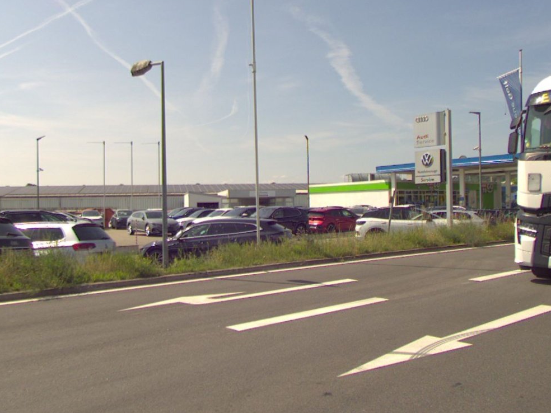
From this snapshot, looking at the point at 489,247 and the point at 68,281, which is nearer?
the point at 68,281

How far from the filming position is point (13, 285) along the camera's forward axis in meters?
8.26

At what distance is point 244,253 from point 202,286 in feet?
9.56

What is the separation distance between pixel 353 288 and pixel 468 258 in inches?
241

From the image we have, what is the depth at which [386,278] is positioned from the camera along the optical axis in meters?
10.7

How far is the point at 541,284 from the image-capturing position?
1035cm

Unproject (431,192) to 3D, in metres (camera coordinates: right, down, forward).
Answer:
(17.27, -1.50, 64.72)

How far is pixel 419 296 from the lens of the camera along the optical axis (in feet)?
28.9

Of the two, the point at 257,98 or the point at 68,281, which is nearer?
the point at 68,281

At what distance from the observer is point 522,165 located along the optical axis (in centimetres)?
1083

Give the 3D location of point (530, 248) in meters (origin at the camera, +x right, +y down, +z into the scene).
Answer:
(4.57, 0.73, 10.66)

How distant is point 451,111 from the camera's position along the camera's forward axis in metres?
21.0

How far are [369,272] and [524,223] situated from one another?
296cm

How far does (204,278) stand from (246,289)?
1.41 metres

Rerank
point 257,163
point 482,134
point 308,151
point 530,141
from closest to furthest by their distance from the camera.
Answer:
point 530,141 < point 257,163 < point 482,134 < point 308,151

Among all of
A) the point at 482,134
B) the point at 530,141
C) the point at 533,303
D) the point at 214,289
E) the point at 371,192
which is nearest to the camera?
the point at 533,303

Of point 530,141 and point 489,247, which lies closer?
point 530,141

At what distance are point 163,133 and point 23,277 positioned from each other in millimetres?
3876

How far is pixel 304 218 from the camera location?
30193 mm

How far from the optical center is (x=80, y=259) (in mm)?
9689

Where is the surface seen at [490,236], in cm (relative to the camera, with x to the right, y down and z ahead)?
(722, 100, 1985)

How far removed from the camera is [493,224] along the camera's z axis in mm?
21334

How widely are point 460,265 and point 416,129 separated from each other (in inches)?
388
